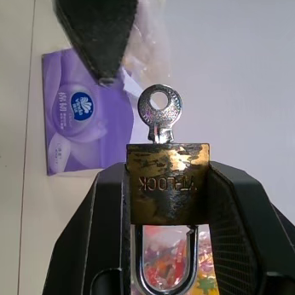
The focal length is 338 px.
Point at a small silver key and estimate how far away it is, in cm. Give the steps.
Location: (160, 111)
Opposite edges: (139, 113), (180, 113)
Apparent size = 180 − 139 = 41 px
Physical size ≈ 1.2 cm
Distance from the camera = focal length × physical size ÷ apparent size = 338 × 1.2 ÷ 41 = 9.9 cm
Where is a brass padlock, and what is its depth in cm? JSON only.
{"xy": [169, 181], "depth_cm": 9.5}
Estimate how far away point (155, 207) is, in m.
0.096
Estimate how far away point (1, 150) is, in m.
0.273
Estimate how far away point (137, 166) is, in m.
0.096
